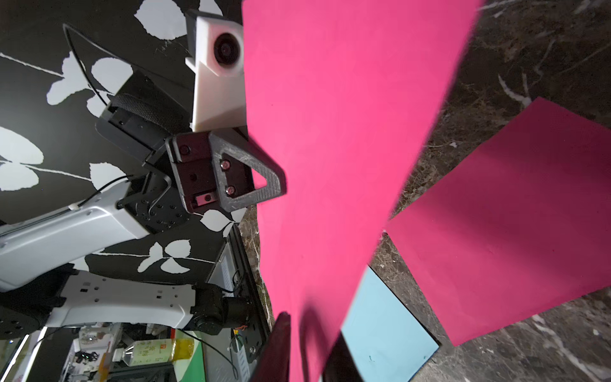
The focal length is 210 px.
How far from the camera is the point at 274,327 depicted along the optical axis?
0.080 m

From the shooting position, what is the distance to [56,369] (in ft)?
2.341

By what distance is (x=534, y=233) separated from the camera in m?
0.199

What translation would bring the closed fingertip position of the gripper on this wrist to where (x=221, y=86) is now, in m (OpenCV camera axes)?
(-0.064, -0.130, 0.072)

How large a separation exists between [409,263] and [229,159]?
248 mm

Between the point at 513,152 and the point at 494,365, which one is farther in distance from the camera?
the point at 513,152

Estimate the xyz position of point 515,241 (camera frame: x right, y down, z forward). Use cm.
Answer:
(20.7, 4.0, 20.7)

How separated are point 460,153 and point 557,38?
0.133 m

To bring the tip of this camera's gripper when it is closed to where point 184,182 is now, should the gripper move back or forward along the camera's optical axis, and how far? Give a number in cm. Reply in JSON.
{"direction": "forward", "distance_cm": 7.6}

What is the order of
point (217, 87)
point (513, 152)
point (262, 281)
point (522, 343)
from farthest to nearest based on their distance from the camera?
point (262, 281) → point (513, 152) → point (522, 343) → point (217, 87)

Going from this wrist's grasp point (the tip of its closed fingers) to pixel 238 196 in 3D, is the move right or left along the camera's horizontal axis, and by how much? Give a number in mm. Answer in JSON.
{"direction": "left", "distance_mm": 50}

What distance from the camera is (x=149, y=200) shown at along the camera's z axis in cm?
24.2

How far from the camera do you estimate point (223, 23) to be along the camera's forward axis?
0.143 m

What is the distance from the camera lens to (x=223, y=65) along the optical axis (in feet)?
0.514

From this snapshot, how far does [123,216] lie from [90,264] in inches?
23.14

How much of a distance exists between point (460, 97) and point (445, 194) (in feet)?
0.408

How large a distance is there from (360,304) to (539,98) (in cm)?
30.5

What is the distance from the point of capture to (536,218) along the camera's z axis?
20.1 centimetres

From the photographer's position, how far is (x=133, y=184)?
0.249 metres

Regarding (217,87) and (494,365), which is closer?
(217,87)

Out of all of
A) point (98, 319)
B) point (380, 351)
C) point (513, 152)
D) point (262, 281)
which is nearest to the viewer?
point (513, 152)

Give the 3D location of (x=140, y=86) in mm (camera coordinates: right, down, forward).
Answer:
(-160, -101, 211)

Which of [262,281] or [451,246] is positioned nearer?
[451,246]

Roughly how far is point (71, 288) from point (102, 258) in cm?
39.9

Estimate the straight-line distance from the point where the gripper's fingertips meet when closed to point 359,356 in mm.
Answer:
262

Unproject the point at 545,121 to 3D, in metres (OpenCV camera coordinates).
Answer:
(0.242, -0.070, 0.212)

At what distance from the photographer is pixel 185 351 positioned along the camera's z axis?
0.708 meters
